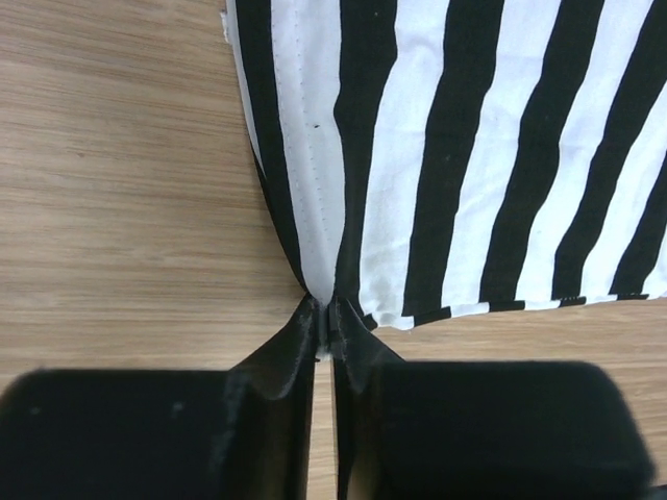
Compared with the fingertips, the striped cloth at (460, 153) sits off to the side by 49 millimetres to the right.
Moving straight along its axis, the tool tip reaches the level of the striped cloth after 38 millimetres.
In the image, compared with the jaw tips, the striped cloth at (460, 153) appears higher.
